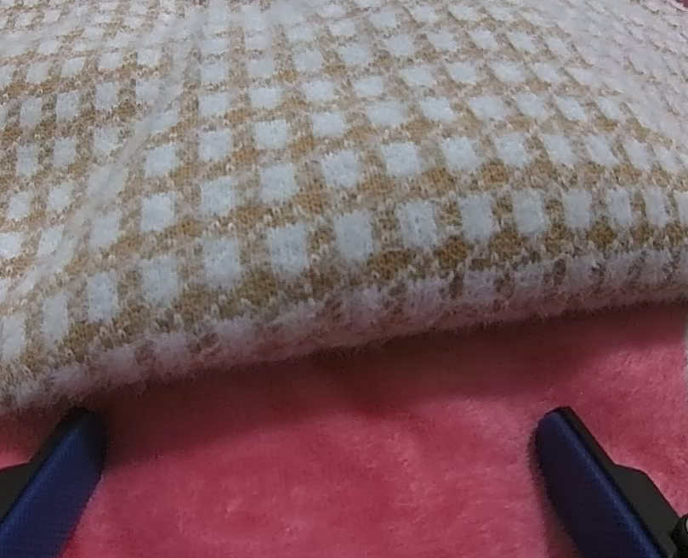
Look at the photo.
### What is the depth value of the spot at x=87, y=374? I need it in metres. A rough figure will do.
Roughly 0.10m.

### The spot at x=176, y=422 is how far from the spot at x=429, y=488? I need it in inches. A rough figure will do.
Close to 2in.

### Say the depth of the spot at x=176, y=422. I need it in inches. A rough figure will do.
I'd estimate 4in.

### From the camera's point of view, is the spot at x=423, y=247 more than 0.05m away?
yes

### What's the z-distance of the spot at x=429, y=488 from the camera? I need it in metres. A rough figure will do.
0.10m.

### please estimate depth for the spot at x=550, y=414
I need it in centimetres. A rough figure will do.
It's about 11cm away.

